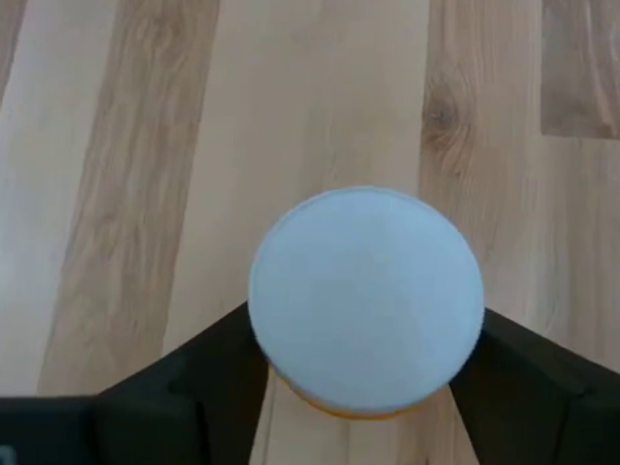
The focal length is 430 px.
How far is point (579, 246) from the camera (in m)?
0.15
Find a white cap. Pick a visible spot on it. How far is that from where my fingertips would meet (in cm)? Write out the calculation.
Where the fingertips would meet: at (357, 312), depth ≈ 10.9 cm
White cap: at (367, 285), depth ≈ 7.9 cm
Ahead = object depth - fingertip depth = 7.9 - 10.9 = -3.0 cm
Right of the fingertips ≈ -0.1 cm
Down from the fingertips ≈ -1.0 cm
Straight-line distance = √(ahead² + right² + down²) = √((-3.0)² + (-0.1)² + (-1.0)²) = 3.2 cm
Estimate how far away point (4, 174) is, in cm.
17.7
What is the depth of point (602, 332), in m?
0.14
